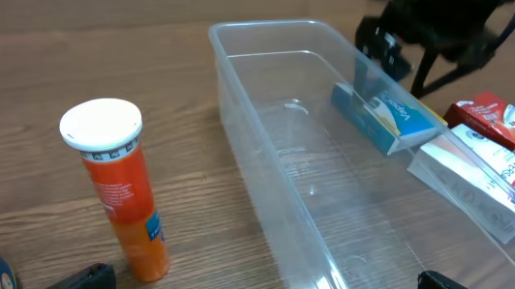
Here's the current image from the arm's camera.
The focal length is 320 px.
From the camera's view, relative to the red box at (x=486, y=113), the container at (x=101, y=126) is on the left.
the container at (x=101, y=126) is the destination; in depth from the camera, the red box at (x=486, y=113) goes closer
